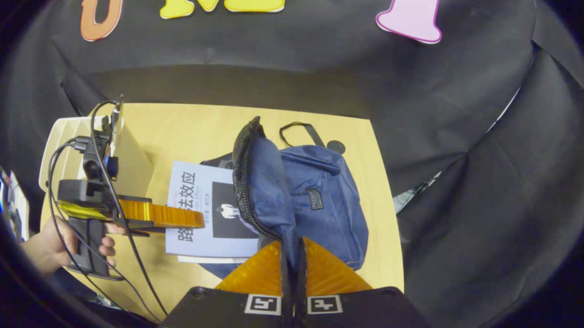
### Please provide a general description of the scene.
A blue bag lies beside a book with Chinese characters on its pale cover, and a cream-coloured container stands to the left. A hand at the left edge holds a device with cables and an orange finger, while another gripper with orange fingers is visible at the bottom. Dark fabric surrounds the area, and colourful letters appear along the top.

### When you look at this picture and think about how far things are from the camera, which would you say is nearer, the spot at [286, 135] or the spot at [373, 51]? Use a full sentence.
In the depth comparison of the spot at [286, 135] and the spot at [373, 51], the closer one is the spot at [373, 51].

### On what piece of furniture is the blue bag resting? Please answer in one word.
Table

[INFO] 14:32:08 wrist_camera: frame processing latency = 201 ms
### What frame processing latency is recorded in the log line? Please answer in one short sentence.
The recorded frame processing latency is 201 ms.

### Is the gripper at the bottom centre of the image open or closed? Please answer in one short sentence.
The gripper at the bottom centre is closed, with its fingers drawn together.

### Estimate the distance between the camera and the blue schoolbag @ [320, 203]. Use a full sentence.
From the lens, the blue schoolbag @ [320, 203] is about 41.7 cm away.

